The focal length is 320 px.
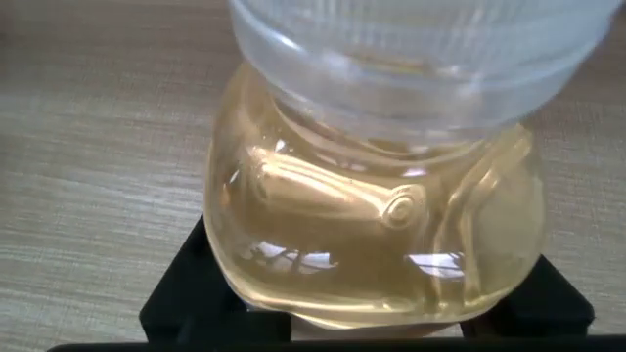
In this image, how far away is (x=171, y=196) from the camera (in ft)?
0.672

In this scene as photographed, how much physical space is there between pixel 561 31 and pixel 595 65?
0.120 feet

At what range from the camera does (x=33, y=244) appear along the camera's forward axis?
0.632 feet

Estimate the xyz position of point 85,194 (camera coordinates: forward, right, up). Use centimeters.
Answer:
(20.5, -14.7, -1.2)

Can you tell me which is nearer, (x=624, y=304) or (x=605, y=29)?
(x=624, y=304)

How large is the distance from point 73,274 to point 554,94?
340 millimetres

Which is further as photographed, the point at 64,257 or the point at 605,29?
the point at 605,29

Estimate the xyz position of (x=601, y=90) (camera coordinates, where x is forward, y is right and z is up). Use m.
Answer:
(0.237, 0.217, 0.063)

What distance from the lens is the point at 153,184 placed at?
20.8 cm

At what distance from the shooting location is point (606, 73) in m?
0.238

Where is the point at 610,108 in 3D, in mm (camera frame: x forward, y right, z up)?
(234, 222, 50)

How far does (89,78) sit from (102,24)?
58 mm

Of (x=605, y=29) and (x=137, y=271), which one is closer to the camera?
(x=137, y=271)

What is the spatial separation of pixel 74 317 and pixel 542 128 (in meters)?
0.322

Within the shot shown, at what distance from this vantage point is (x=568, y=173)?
21.5 centimetres

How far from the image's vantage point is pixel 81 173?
8.32 inches

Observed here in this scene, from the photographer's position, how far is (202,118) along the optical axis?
8.96 inches

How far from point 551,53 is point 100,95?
0.339 m

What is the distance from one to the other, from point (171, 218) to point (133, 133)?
0.236ft

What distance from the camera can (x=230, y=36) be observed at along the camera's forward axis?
25.9cm

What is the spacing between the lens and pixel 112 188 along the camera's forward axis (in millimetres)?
207
